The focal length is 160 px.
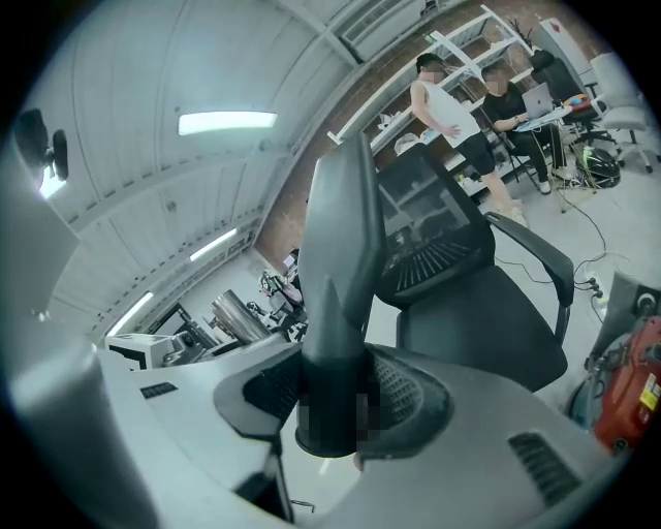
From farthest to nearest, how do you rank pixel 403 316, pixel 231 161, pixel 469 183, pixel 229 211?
pixel 229 211 > pixel 231 161 > pixel 469 183 > pixel 403 316

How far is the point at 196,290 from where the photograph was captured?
13.327 ft

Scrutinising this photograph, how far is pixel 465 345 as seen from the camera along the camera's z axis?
1.194 feet

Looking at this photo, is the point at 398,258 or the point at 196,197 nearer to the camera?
the point at 398,258

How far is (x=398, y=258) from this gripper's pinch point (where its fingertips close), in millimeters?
572

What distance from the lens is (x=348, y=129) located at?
72.53 inches

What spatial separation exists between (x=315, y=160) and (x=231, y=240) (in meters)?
3.509

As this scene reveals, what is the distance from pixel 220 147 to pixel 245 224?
8.719ft

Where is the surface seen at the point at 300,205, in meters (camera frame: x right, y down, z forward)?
(-0.846, -1.576, 3.689)

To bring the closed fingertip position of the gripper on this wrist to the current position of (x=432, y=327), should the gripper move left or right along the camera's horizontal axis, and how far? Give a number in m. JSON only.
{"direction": "right", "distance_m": 0.373}

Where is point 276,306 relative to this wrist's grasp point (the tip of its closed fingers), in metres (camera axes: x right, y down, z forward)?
(-0.926, 0.559, 2.300)

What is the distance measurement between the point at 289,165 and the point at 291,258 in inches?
96.98

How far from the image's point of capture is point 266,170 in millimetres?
3148

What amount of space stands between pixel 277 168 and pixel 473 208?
4.114m

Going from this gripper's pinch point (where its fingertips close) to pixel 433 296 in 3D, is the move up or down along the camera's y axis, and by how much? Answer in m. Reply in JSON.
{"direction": "down", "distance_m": 0.067}

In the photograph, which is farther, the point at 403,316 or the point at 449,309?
the point at 403,316

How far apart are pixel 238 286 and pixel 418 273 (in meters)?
5.767

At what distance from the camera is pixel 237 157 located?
1943mm

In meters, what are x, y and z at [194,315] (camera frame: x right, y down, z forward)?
(-4.316, 1.462, 3.796)

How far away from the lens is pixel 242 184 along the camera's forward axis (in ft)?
9.240

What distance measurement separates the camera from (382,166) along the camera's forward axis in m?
2.425

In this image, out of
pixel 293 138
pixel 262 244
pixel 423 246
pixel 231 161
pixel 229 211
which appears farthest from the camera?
pixel 262 244

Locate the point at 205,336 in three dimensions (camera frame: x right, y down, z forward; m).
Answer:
(-4.120, 2.167, 3.933)

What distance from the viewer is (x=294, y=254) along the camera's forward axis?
3.074 meters

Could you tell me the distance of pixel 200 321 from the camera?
386.2cm

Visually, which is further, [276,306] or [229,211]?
[229,211]

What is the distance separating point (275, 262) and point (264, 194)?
2.485 m
